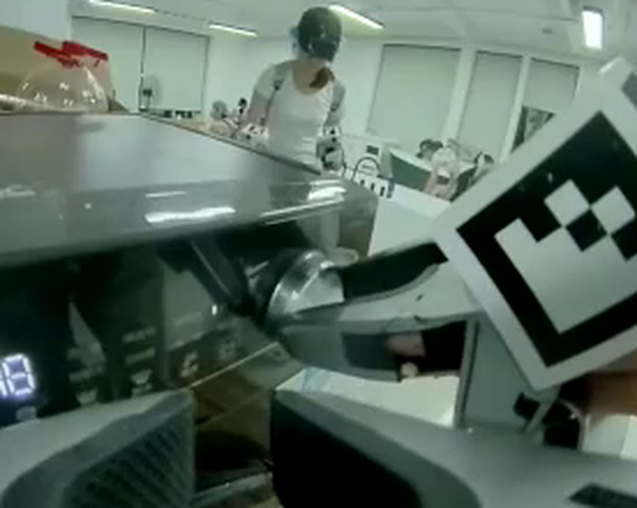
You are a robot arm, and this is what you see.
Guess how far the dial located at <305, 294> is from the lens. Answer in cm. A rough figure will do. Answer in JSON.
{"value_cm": 21}

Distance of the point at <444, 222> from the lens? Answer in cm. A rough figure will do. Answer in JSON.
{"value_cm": 11}

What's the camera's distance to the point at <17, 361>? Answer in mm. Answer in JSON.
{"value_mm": 100}

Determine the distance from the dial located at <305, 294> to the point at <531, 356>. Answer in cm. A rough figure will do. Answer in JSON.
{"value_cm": 13}

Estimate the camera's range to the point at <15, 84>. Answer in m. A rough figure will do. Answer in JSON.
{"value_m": 0.81}

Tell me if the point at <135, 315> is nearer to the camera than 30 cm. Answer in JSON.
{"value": true}

